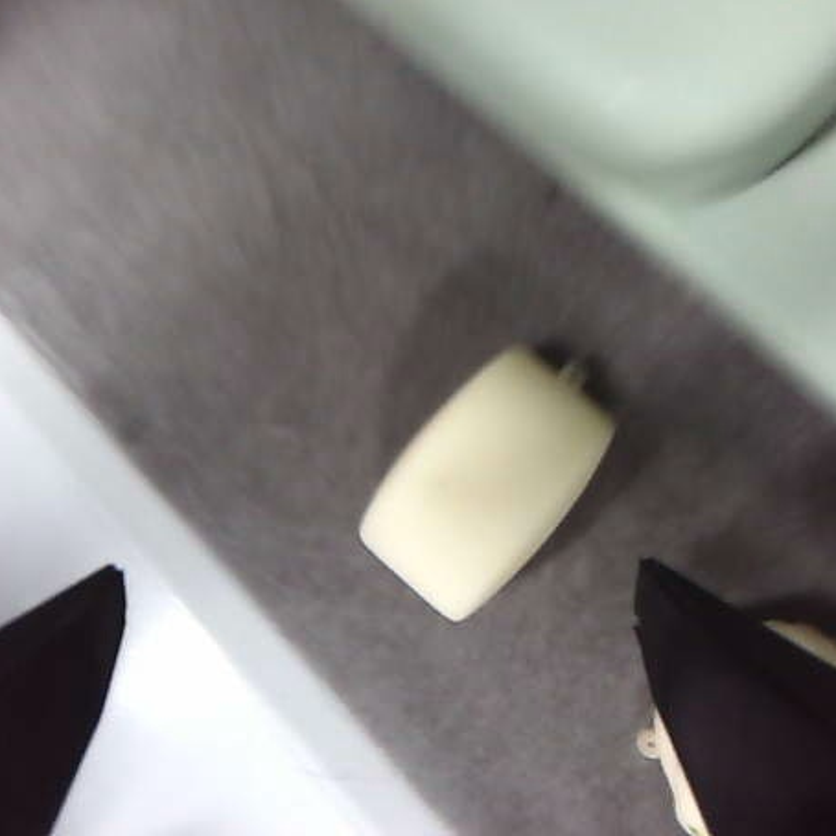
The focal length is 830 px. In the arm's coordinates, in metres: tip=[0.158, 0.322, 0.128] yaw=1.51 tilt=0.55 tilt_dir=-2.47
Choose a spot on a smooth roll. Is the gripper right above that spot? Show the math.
Smooth roll: at (488, 483)
Where the gripper would land: (484, 540)
Gap right in the picture ≈ 0.001 m
Gap up in the picture ≈ 0.012 m
Picture right, in the arm's axes = (cos(yaw), sin(yaw)) = (cos(1.51), sin(1.51)) = (0.061, 0.998)
Picture up, in the arm's axes = (-sin(yaw), cos(yaw)) = (-0.998, 0.061)
Move = gap right × picture right + gap up × picture up = 0.001 × (0.061, 0.998) + 0.012 × (-0.998, 0.061) = (-0.012, 0.002) m
Goal = tip + move = (0.158, 0.322) + (-0.012, 0.002) = (0.146, 0.324) m
Length of the move = √((-0.012)² + 0.002²) = 0.012 m
Lined up (within 0.02 m)? 0.012 < 0.02, so yes
